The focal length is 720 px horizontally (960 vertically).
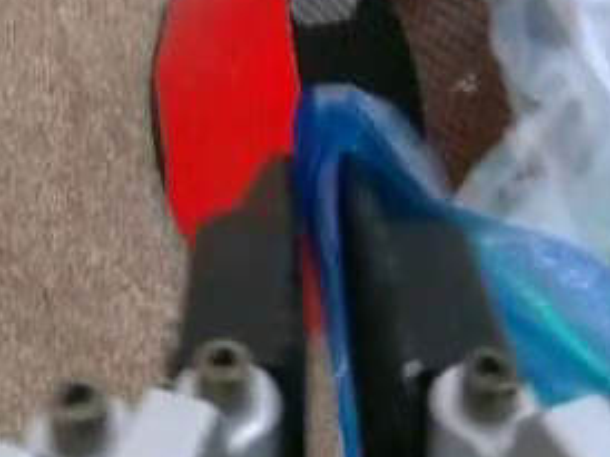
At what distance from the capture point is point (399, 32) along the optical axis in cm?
21.6

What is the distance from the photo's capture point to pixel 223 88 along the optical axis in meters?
0.30

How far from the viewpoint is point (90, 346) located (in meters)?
0.35

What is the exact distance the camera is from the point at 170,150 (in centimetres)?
36.1

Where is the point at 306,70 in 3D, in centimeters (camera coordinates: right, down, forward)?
(0.0, -4.1, 24.9)

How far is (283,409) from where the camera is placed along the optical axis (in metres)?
0.09

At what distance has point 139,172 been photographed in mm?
378

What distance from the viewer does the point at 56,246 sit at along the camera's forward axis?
35.1 centimetres

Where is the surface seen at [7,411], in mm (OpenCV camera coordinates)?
(-139, 64, 331)

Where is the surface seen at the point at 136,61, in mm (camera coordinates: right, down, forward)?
(-90, -67, 382)

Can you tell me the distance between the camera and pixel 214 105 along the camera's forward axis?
0.31m

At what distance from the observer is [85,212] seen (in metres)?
0.36
